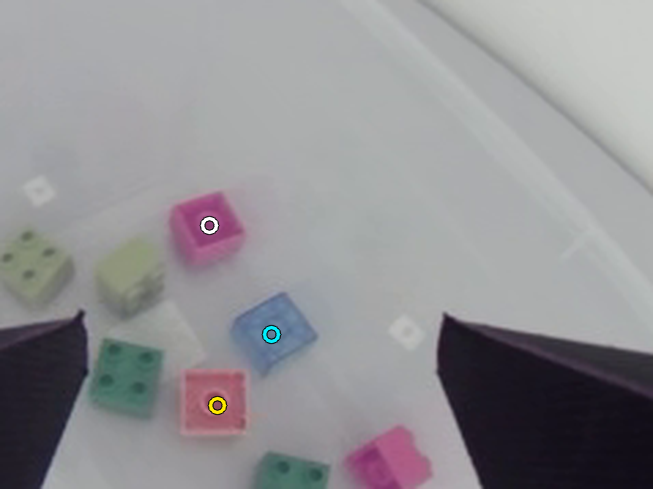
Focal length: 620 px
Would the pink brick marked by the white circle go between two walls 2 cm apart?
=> no
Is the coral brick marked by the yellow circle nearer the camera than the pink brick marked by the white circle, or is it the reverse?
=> the coral brick
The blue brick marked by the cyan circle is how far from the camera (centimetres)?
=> about 30.7 cm
